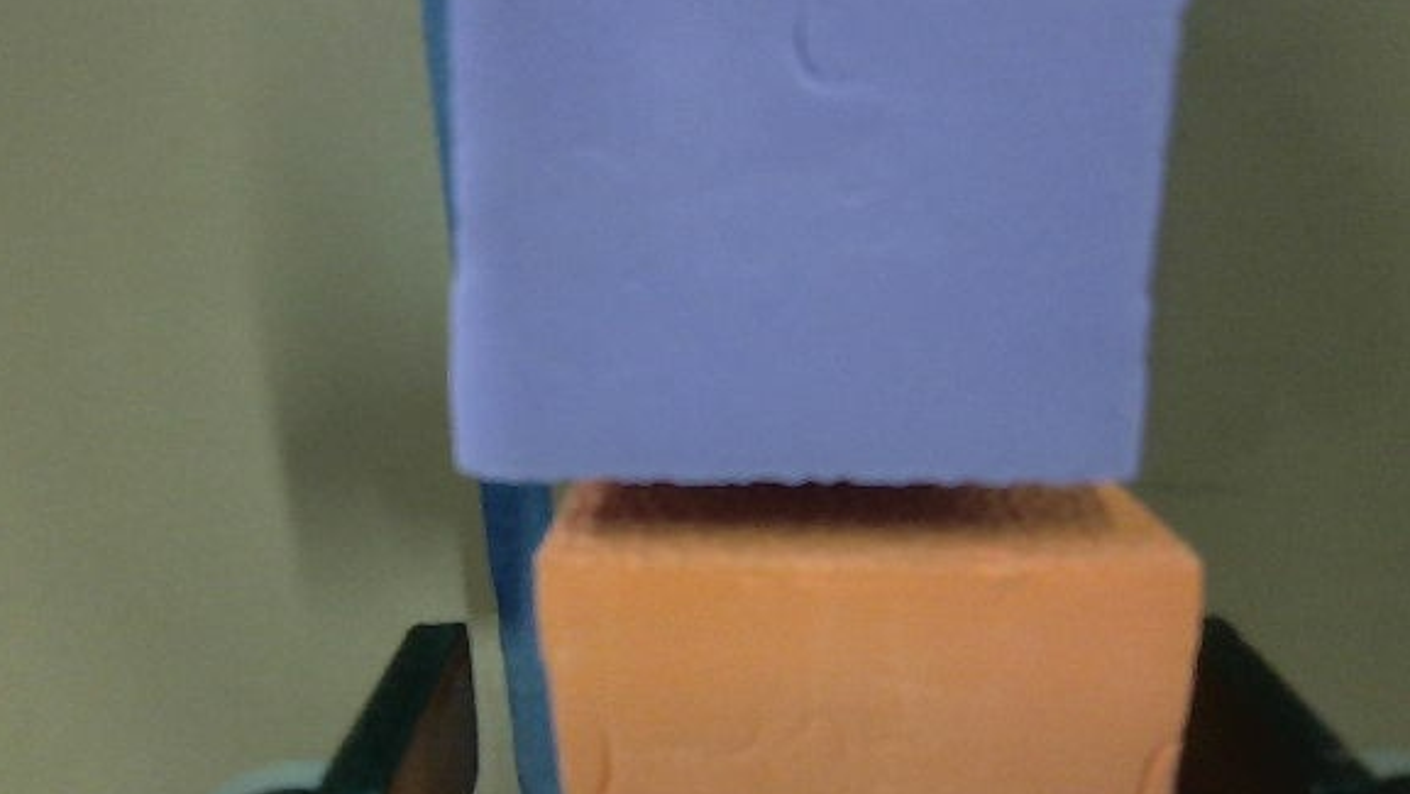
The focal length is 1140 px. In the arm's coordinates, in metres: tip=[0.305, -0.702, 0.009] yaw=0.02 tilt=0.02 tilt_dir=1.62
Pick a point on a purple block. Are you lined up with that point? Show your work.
Purple block: pixel (814, 54)
Where the gripper would land: (815, 645)
Gap right in the picture ≈ -0.002 m
Gap up in the picture ≈ 0.075 m
Picture right, in the arm's axes = (cos(yaw), sin(yaw)) = (cos(0.02), sin(0.02)) = (1.000, 0.020)
Picture up, in the arm's axes = (-sin(yaw), cos(yaw)) = (-0.020, 1.000)
Move = gap right × picture right + gap up × picture up = -0.002 × (1.000, 0.020) + 0.075 × (-0.020, 1.000) = (-0.004, 0.075) m
Goal = tip + move = (0.305, -0.702) + (-0.004, 0.075) = (0.301, -0.627) m
Length of the move = √((-0.004)² + 0.075²) = 0.075 m
Lined up (within 0.02 m)? 0.075 ≥ 0.02, so no
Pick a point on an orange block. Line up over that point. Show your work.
Orange block: pixel (868, 724)
Where the gripper would land: (815, 645)
Gap right in the picture ≈ 0.002 m
Gap up in the picture ≈ 0.017 m (measured in the arm's xy plane; from this camera angle, the point appears below the landing spot)
Picture right, in the arm's axes = (cos(yaw), sin(yaw)) = (cos(0.02), sin(0.02)) = (1.000, 0.020)
Picture up, in the arm's axes = (-sin(yaw), cos(yaw)) = (-0.020, 1.000)
Move = gap right × picture right + gap up × picture up = 0.002 × (1.000, 0.020) + 0.017 × (-0.020, 1.000) = (0.002, 0.017) m
Goal = tip + move = (0.305, -0.702) + (0.002, 0.017) = (0.307, -0.685) m
Length of the move = √(0.002² + 0.017²) = 0.017 m
Lined up already (within 0.02 m)? 0.017 < 0.02, so yes
